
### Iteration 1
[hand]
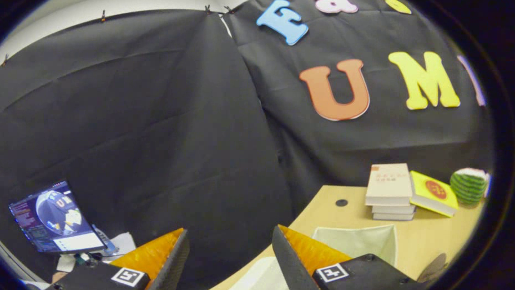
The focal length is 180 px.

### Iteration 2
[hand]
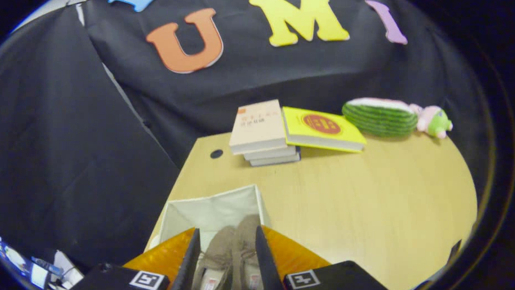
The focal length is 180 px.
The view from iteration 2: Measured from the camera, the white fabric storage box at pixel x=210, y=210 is 0.333 meters away.
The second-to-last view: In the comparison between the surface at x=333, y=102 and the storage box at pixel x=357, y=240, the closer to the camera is the storage box at pixel x=357, y=240.
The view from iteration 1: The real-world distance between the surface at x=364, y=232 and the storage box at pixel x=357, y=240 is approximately 0.035 meters.
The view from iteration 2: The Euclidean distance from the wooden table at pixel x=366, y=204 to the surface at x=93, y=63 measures 1.188 meters.
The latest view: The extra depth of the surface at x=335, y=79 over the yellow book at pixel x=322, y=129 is 0.150 meters.
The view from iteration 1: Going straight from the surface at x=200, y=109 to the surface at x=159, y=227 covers 0.645 meters.
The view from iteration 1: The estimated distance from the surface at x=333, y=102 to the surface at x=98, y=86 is 1.056 meters.
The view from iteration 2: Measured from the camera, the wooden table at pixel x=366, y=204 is 0.370 meters away.
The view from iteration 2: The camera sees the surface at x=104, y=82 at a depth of 0.553 meters.
